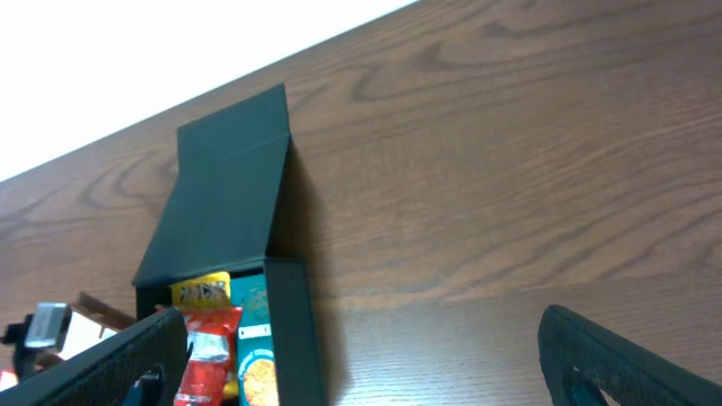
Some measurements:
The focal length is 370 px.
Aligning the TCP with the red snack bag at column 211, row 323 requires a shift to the left.
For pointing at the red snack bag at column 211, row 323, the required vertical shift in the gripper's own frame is down.
